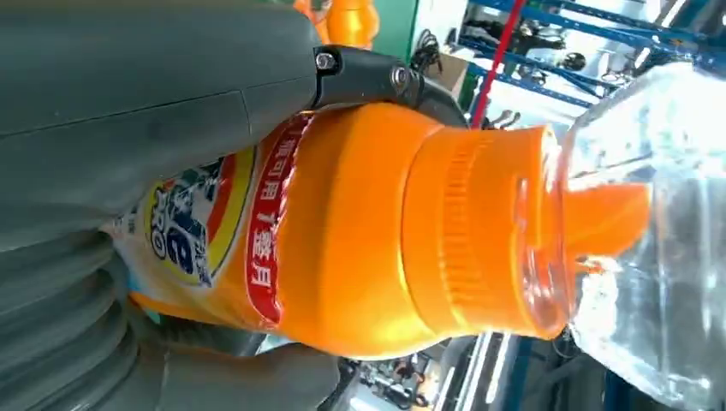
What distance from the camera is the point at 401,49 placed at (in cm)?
69.7
